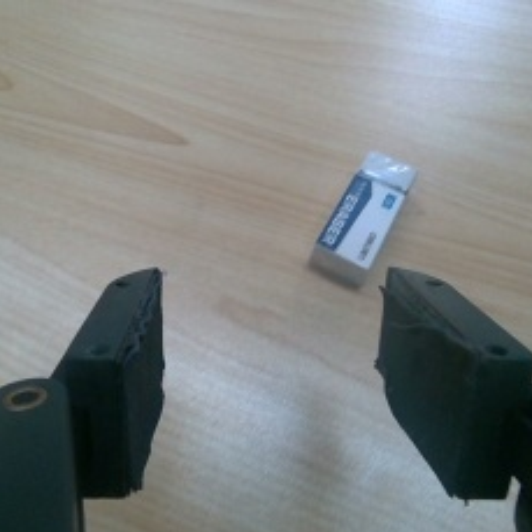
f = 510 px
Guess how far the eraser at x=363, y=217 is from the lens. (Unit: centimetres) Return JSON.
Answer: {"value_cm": 15.2}
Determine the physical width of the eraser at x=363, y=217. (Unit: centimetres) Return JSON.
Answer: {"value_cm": 1.7}
